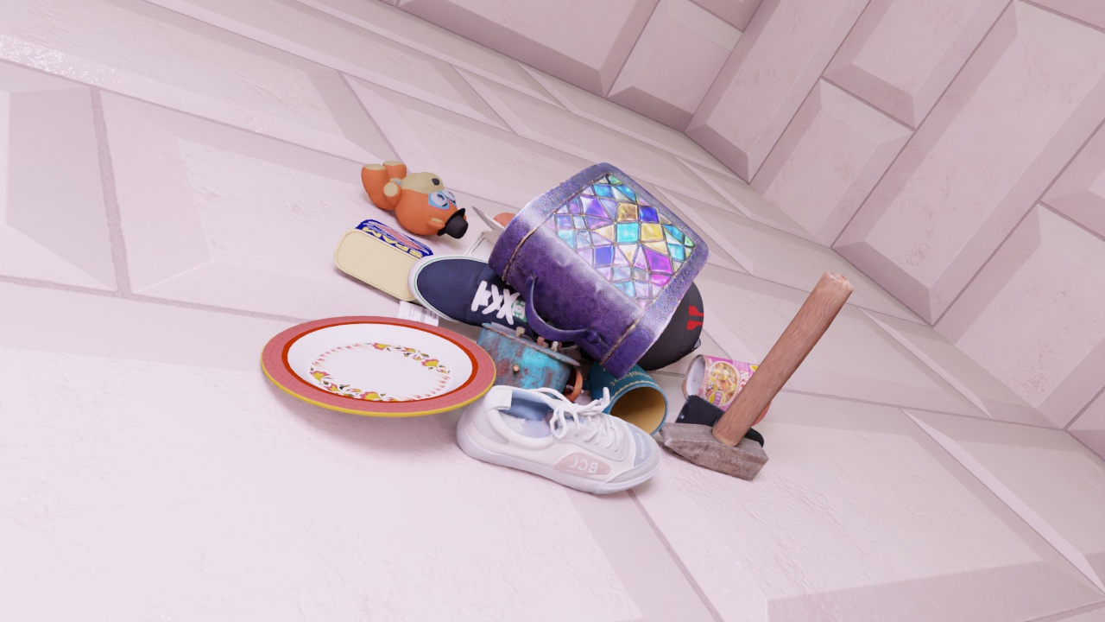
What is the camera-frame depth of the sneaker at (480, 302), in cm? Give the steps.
Opposite edges: (407, 278), (525, 302)
Real size parallel to the image plane ≈ 14.8 cm
Size in the image = sqrt((525 - 407)^2 + (302 - 278)^2) = 120 px
Focal length ≈ 790 px
Depth = focal length * real size / size in the image = 790 * 14.8 / 120 = 97.4 cm
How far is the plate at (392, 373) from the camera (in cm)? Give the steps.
Opposite edges: (261, 365), (495, 365)
Real size parallel to the image plane ≈ 23.6 cm
Size in the image = 495 - 261 = 234 px
Depth = focal length * real size / size in the image = 790 * 23.6 / 234 = 79.7 cm
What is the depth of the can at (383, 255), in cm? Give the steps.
Opposite edges: (334, 260), (415, 299)
Real size parallel to the image plane ≈ 11.5 cm
Size in the image = sqrt((415 - 334)^2 + (299 - 260)^2) = 90 px
Depth = focal length * real size / size in the image = 790 * 11.5 / 90 = 100.9 cm
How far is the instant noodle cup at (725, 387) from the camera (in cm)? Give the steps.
Opposite edges: (686, 370), (770, 405)
Real size parallel to the image plane ≈ 13.6 cm
Size in the image = sqrt((770 - 686)^2 + (405 - 370)^2) = 91 px
Depth = focal length * real size / size in the image = 790 * 13.6 / 91 = 118.1 cm
